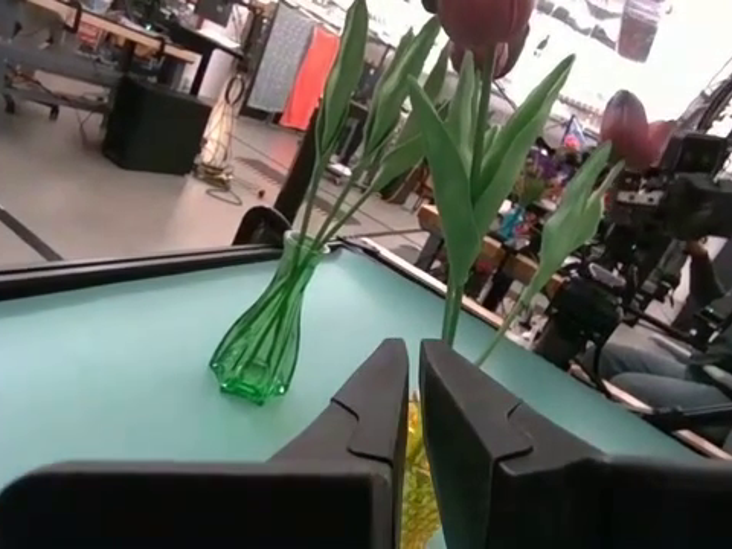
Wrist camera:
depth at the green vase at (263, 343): 37.4 cm
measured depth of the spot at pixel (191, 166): 372.5 cm
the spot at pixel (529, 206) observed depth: 204.9 cm
